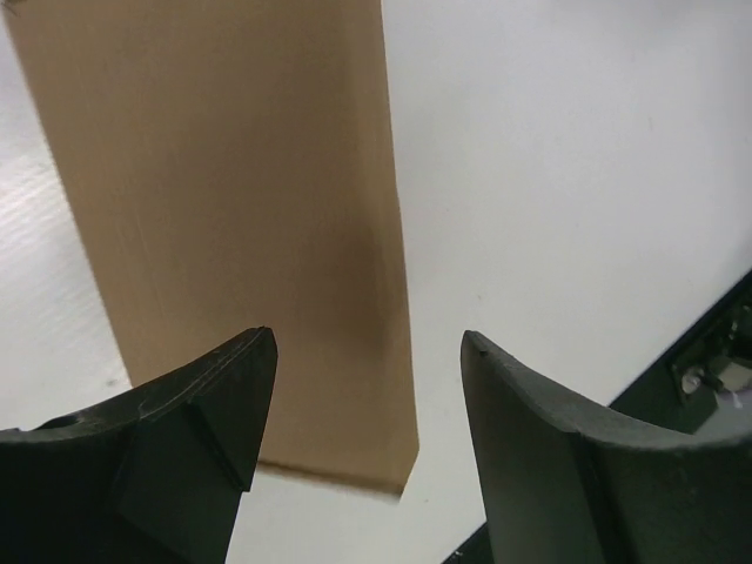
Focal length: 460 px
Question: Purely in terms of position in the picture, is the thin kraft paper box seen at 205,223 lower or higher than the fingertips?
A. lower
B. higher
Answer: B.

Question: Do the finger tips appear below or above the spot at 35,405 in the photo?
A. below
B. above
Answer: B.

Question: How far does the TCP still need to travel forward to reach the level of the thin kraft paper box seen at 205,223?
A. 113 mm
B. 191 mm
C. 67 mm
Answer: C.

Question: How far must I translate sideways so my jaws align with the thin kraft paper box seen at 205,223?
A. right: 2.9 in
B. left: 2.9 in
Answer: B.

